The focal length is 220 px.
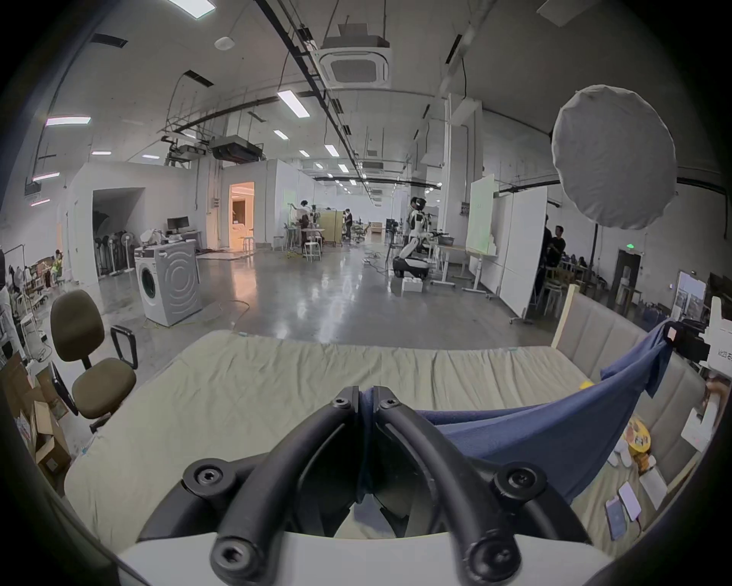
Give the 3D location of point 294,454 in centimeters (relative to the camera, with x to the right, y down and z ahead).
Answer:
(-2.3, 5.1, 5.5)

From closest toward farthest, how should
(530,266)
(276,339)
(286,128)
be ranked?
(276,339), (530,266), (286,128)

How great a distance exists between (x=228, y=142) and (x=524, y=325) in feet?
25.669

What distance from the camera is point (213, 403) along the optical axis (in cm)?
55.1

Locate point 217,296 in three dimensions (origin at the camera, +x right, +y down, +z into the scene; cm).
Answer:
(-223.9, 3.4, 278.8)

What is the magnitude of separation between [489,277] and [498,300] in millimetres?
551

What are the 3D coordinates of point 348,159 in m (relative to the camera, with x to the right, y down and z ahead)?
(-0.638, -4.797, 6.782)

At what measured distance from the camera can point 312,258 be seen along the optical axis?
5.482 meters

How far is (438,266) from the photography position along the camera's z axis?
4.621 meters

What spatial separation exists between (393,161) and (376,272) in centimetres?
516.2

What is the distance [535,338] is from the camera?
81.00 inches

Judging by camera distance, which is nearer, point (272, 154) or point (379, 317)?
point (379, 317)

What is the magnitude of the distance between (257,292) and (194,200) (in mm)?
5427

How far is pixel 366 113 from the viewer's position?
5.231 metres

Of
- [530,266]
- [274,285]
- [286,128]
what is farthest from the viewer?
[286,128]

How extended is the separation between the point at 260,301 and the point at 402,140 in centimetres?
700.8

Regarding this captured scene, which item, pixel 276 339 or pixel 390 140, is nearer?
pixel 276 339

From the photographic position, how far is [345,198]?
674.9 centimetres

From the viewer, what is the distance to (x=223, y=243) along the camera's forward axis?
6268mm

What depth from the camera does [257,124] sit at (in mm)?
4883

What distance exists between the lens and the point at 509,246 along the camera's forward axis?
289.8cm

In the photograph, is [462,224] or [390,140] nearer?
[462,224]

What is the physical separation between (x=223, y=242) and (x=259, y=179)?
2428mm
